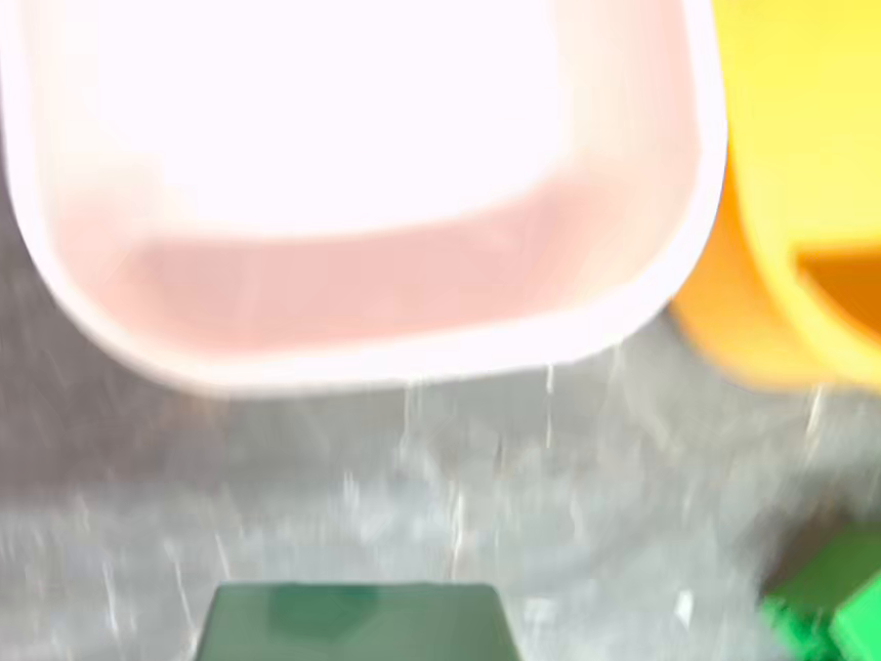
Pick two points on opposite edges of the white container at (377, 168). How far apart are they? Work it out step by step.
Physical span ≈ 16.4 cm
Opposite edges: (0, 109), (723, 109)
Apparent span = 723 - 0 = 723 px
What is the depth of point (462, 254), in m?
0.219
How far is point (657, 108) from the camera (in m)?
0.172
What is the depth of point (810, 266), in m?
0.228
